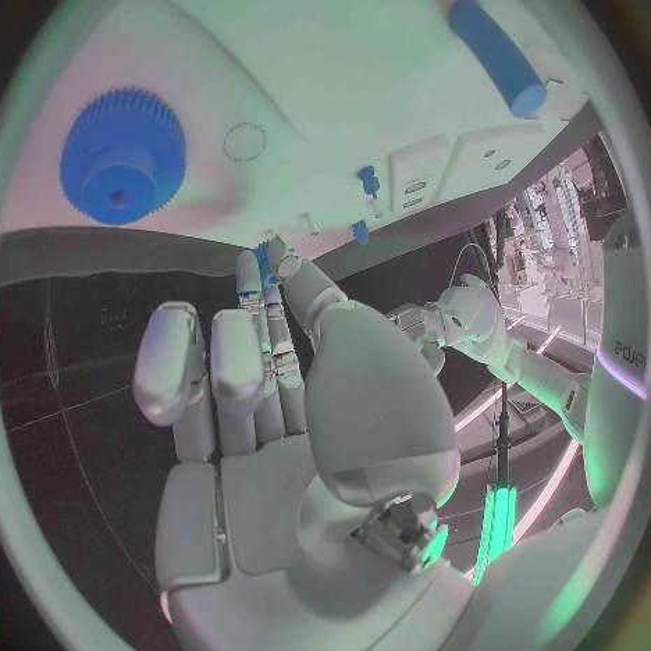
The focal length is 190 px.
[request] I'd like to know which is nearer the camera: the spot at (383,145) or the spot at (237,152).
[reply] spot at (237,152)
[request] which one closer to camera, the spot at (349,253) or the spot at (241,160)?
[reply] spot at (241,160)
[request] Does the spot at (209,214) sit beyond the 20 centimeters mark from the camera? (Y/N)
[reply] N.
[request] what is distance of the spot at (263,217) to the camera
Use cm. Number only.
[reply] 15.6
